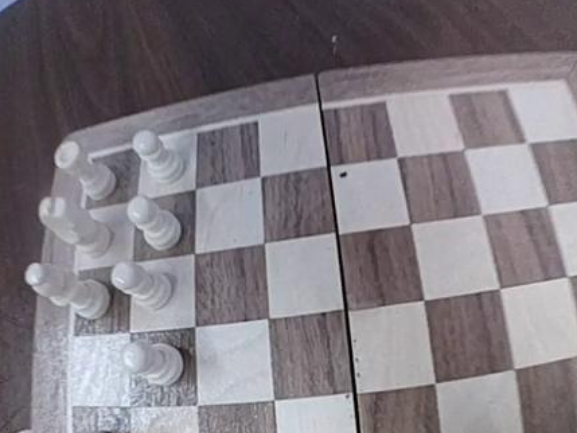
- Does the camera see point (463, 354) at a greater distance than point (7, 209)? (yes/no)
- No.
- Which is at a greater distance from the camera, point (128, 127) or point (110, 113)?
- Point (110, 113) is more distant.
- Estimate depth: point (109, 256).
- About 7.6 inches from the camera.
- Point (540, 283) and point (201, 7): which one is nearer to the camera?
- Point (540, 283) is in front.
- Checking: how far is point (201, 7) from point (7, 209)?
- Around 7.4 inches, point to point.
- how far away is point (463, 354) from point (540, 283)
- It's about 1.6 inches.
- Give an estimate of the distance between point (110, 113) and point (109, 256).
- Somewhere around 4.5 inches.
